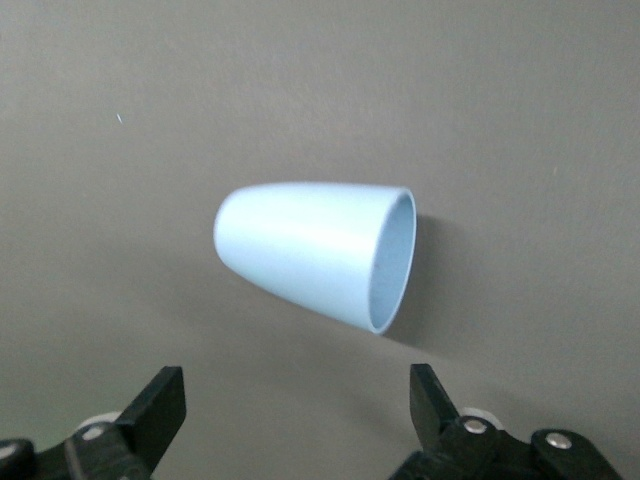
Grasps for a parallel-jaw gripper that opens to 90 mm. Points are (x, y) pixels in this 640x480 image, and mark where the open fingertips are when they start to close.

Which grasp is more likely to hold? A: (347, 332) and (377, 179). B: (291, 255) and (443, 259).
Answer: A

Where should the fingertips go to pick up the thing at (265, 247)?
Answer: [[292, 317], [315, 171]]

